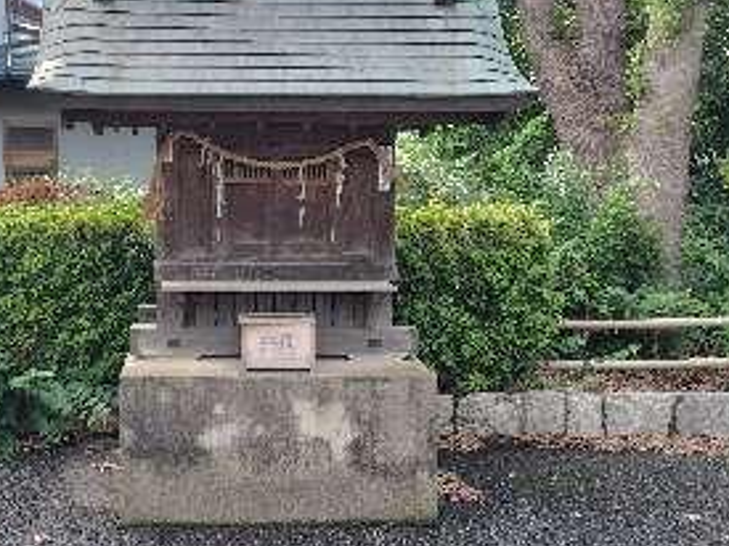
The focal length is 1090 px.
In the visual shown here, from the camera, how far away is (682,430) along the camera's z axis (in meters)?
9.62

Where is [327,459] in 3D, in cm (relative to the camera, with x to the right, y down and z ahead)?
(-25, 123, 723)

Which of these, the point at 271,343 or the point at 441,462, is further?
the point at 441,462

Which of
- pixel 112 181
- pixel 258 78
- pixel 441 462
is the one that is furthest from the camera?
pixel 112 181

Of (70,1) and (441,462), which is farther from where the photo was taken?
(441,462)

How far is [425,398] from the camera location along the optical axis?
23.8 ft

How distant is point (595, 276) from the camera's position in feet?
36.4

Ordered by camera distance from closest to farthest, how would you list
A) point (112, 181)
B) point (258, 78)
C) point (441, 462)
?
point (258, 78), point (441, 462), point (112, 181)

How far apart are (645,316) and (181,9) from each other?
575 cm

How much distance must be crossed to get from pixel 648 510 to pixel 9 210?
547 centimetres

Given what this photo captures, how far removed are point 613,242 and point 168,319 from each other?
554 cm

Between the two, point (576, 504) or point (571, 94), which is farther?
point (571, 94)

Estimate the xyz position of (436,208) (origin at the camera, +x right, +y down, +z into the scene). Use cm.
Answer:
(61, -56, 958)

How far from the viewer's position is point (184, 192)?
7252 millimetres

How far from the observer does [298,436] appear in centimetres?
718

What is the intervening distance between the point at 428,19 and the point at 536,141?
743cm

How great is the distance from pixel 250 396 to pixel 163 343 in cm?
80

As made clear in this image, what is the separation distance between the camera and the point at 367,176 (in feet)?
24.3

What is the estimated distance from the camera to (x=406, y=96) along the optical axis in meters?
6.74

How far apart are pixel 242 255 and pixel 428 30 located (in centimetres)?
193

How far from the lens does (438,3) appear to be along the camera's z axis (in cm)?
750

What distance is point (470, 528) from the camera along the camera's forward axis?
7231mm

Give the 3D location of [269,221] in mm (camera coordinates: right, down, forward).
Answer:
(-647, -348, 7331)
